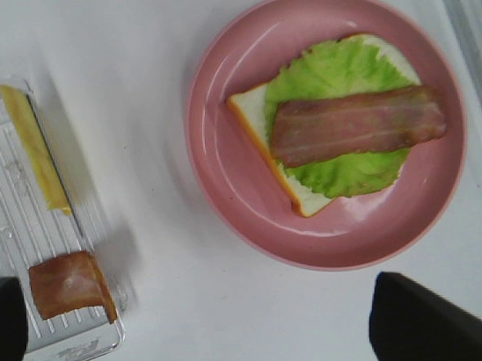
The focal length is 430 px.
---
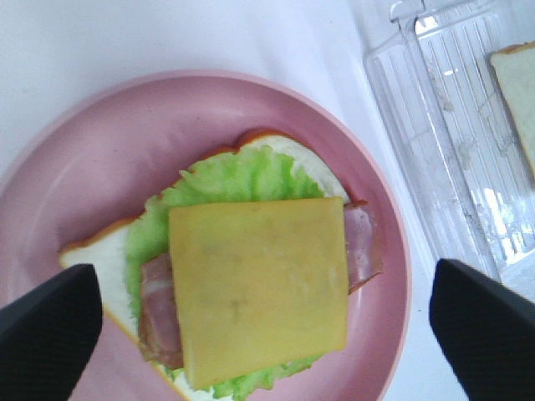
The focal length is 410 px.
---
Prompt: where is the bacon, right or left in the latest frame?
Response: left

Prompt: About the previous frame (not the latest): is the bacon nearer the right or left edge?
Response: right

